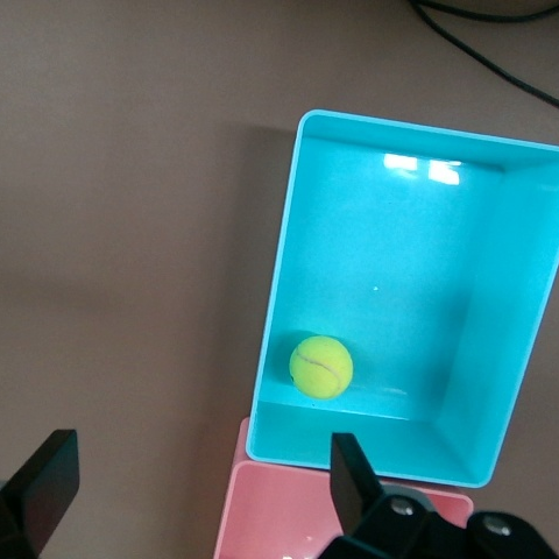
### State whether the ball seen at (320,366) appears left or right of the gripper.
Should be right.

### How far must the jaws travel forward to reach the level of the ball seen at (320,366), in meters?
Roughly 0.282 m.

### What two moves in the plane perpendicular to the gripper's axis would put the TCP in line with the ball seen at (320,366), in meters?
The gripper should go 0.096 m right and 0.058 m down.

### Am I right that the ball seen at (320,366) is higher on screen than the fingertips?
Yes.

